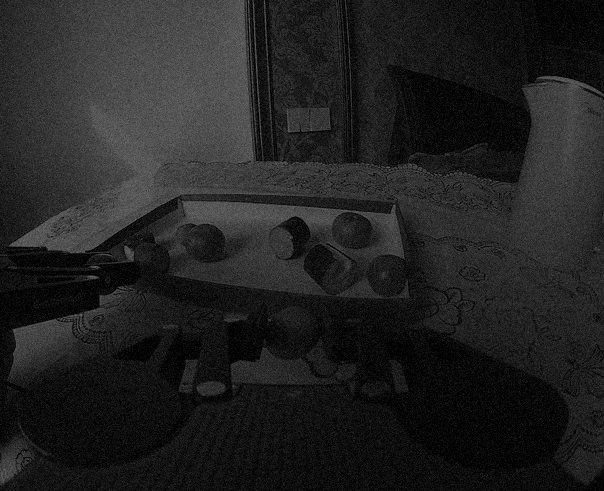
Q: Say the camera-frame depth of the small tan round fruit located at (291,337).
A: Roughly 4.8 inches.
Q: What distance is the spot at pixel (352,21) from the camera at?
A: Roughly 35.7 inches.
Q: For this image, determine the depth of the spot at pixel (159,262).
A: Roughly 10.4 inches.
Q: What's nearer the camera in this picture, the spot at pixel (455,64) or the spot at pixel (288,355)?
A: The spot at pixel (288,355).
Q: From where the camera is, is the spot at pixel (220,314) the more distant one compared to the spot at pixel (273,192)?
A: No.
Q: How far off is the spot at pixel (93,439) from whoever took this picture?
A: Roughly 1.3 inches.
